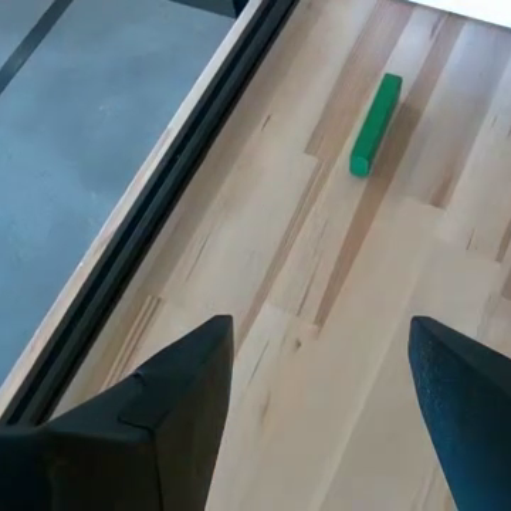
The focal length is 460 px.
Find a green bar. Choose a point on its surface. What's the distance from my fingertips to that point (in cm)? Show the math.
Where the fingertips would meet: at (329, 340), depth ≈ 11.0 cm
Green bar: at (376, 124), depth ≈ 32.9 cm
Forward = object depth - fingertip depth = 32.9 - 11.0 = 21.9 cm
Right of the fingertips ≈ 5.4 cm
Down from the fingertips ≈ -11.6 cm
Total distance = sqrt(forward^2 + right^2 + down^2) = sqrt(21.9^2 + 5.4^2 + (-11.6)^2) = 25.4 cm
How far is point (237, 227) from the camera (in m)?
0.34
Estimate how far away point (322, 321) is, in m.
0.31
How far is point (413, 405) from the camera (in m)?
0.29
